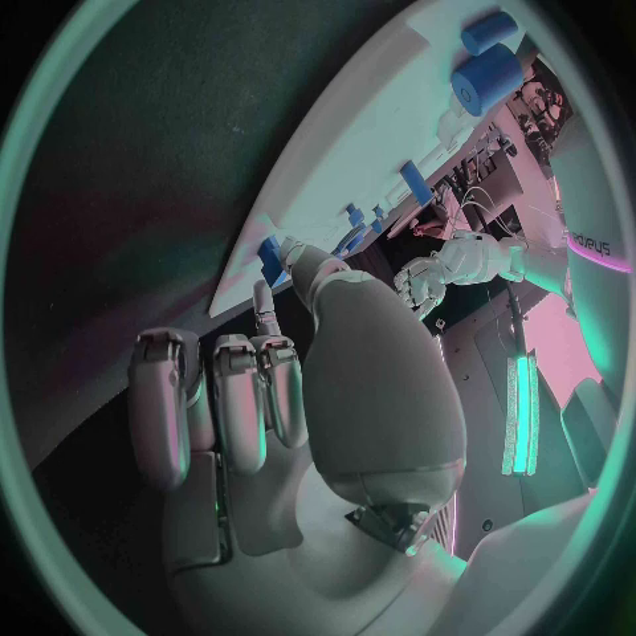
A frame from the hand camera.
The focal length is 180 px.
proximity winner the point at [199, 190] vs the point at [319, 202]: point at [199, 190]
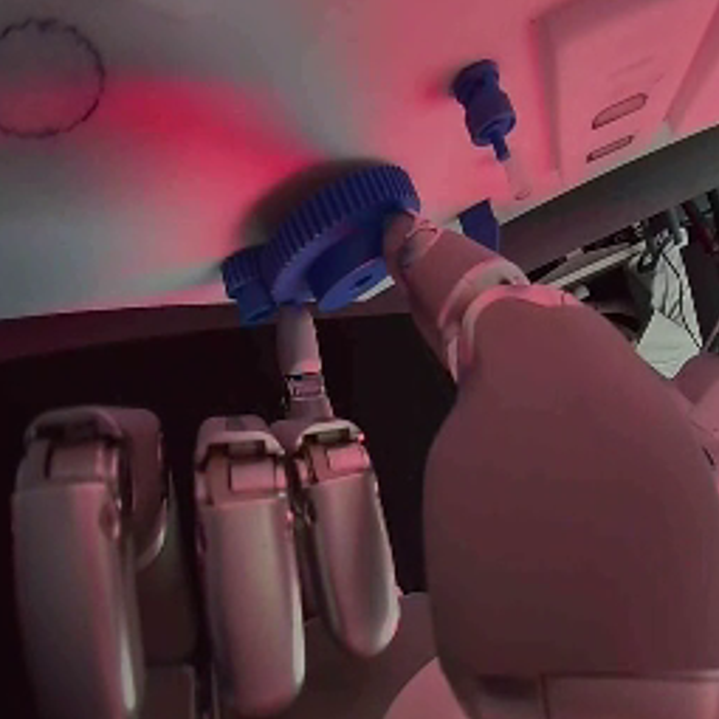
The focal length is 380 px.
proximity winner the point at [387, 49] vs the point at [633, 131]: point at [387, 49]
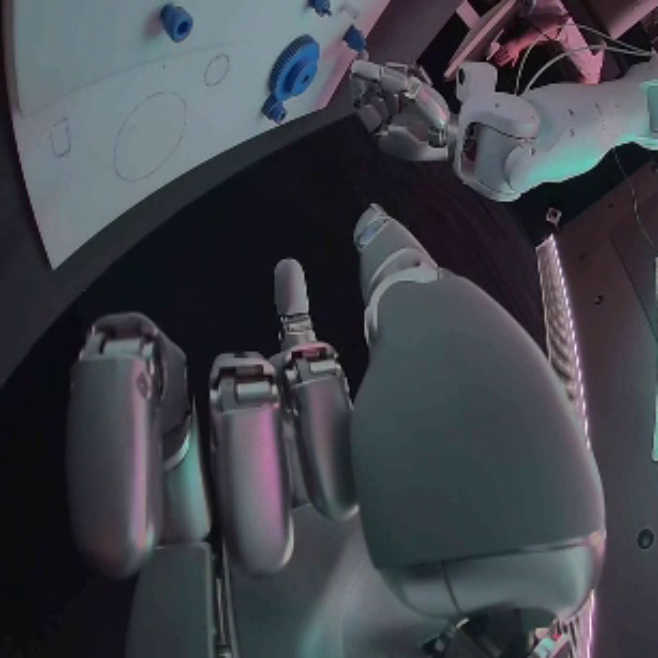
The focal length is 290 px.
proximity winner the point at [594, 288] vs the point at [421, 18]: point at [421, 18]
